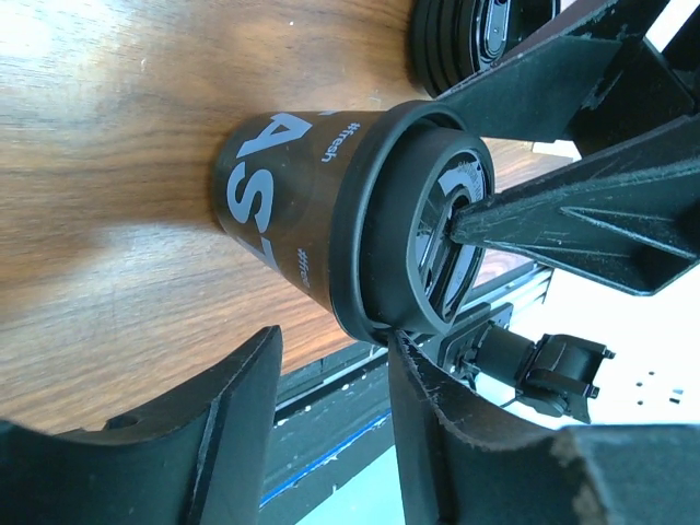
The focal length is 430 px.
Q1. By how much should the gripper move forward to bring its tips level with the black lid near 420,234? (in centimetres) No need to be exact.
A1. 2 cm

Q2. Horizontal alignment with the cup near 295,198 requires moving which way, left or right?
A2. Left

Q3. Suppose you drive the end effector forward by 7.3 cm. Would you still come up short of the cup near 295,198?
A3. No

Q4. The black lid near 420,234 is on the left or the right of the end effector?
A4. Right

